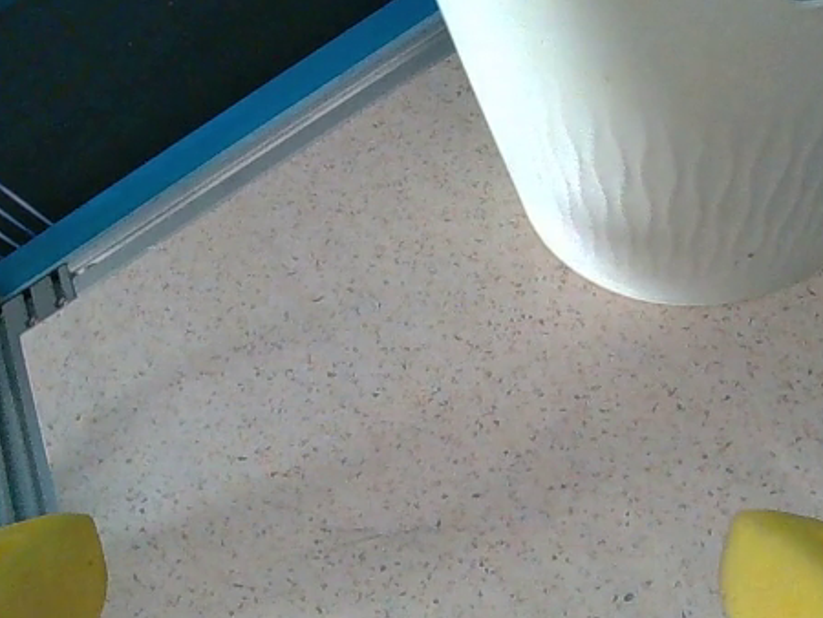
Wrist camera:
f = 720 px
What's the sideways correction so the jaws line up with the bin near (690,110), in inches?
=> right by 4.0 in
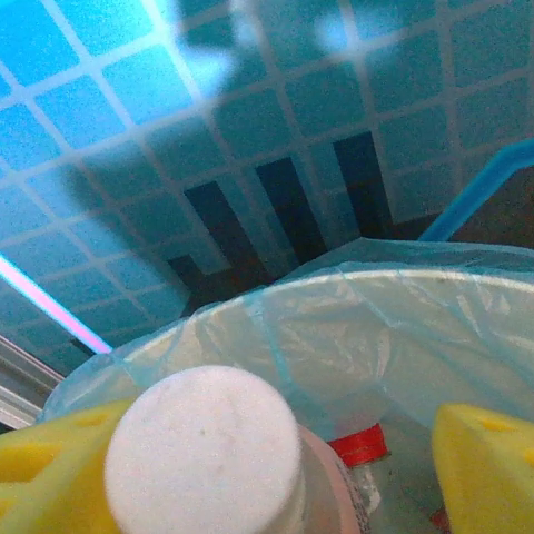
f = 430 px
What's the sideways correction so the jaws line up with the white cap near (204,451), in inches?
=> left by 0.5 in
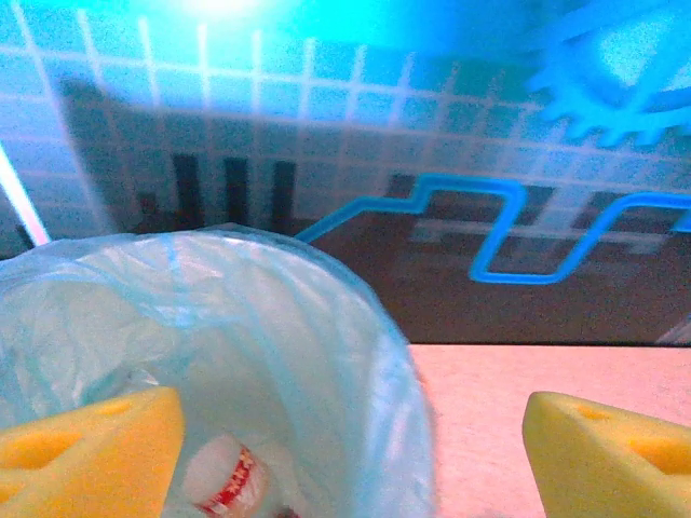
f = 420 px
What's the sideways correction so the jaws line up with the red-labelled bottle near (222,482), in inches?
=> left by 4.3 in
